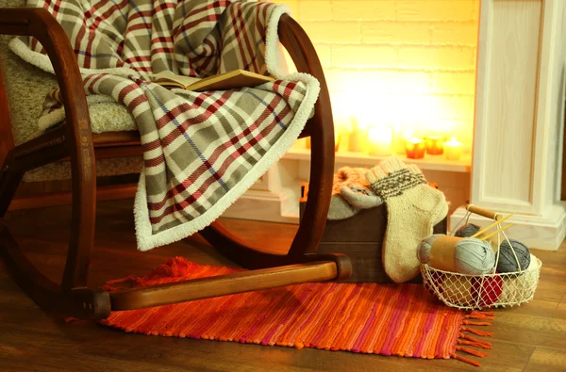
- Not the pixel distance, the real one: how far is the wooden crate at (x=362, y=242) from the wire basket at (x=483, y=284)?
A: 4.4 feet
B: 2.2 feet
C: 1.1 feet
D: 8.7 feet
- C
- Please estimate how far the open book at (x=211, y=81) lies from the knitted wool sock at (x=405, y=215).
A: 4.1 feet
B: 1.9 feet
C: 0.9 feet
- B
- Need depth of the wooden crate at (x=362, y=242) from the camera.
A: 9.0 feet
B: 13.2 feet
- A
